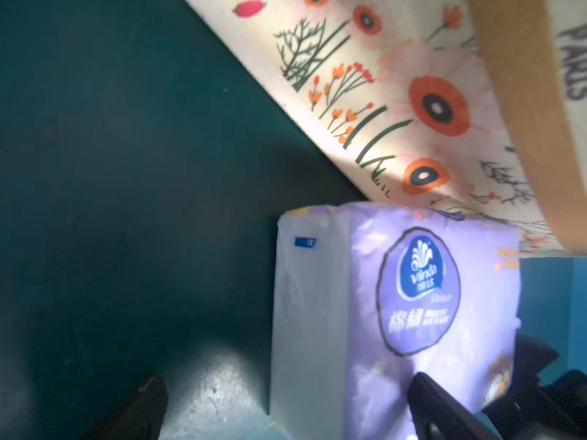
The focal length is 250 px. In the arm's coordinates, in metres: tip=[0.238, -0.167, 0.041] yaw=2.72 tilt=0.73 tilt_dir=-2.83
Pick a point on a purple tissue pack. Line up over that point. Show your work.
Purple tissue pack: pixel (396, 300)
Where the gripper would land: (257, 338)
Gap right in the picture: about 0.028 m
Gap up in the picture: about 0.026 m
Picture right, in the arm's axes = (cos(yaw), sin(yaw)) = (cos(2.72), sin(2.72)) = (-0.912, 0.409)
Picture up, in the arm's axes = (-sin(yaw), cos(yaw)) = (-0.409, -0.912)
Move = gap right * picture right + gap up * picture up = 0.028 * (-0.912, 0.409) + 0.026 * (-0.409, -0.912) = (-0.036, -0.012) m
New position = tip + move = (0.238, -0.167) + (-0.036, -0.012) = (0.202, -0.179) m
Length of the move = sqrt((-0.036)^2 + (-0.012)^2) = 0.038 m
Lined up before moving (within 0.02 m)? 0.038 >= 0.02, so no
